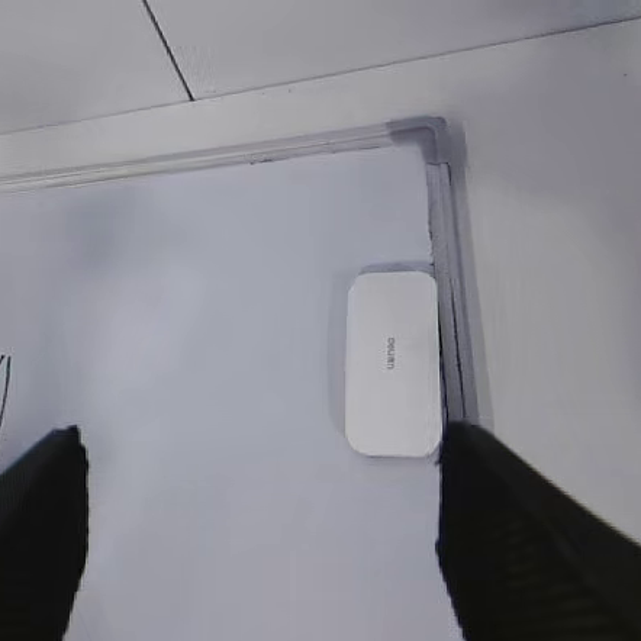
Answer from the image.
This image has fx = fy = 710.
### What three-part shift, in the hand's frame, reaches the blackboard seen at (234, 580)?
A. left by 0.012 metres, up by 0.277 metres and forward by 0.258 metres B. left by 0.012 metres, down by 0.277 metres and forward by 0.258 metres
B. left by 0.012 metres, down by 0.277 metres and forward by 0.258 metres

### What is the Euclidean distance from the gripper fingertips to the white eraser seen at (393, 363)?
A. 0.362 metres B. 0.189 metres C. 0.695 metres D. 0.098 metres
A. 0.362 metres

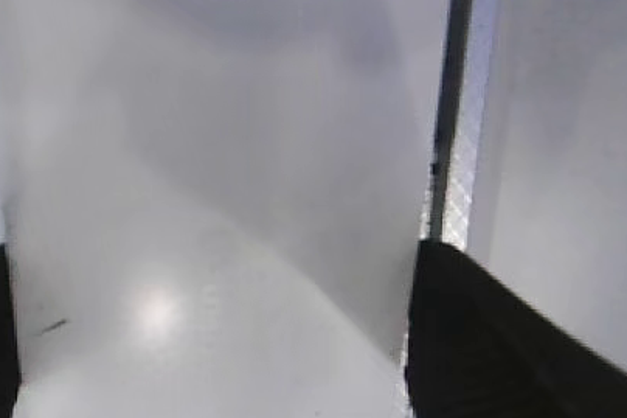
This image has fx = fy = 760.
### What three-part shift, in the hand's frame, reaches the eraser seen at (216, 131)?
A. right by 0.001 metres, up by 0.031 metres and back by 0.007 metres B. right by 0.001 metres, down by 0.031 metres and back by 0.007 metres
A. right by 0.001 metres, up by 0.031 metres and back by 0.007 metres

